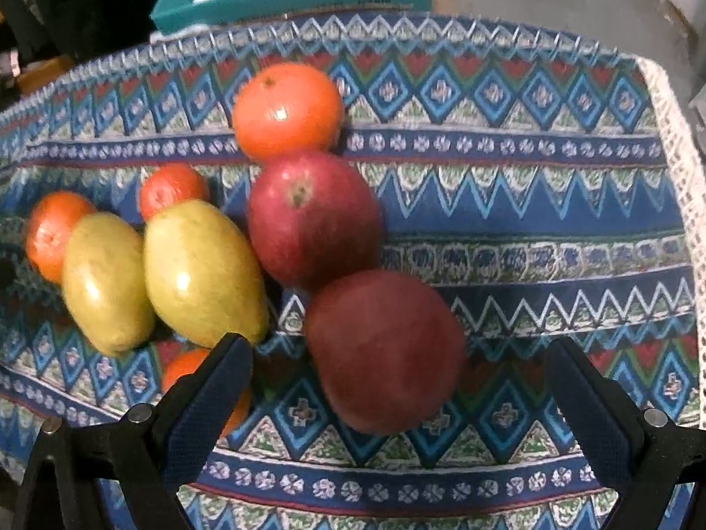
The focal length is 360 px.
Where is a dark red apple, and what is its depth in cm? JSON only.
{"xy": [387, 345], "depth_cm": 12.1}
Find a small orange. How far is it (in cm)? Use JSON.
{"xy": [290, 108], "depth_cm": 17.3}
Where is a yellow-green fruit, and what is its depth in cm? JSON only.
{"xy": [200, 263], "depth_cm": 14.1}
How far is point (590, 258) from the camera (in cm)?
19.1
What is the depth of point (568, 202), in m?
0.206
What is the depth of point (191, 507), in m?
0.131
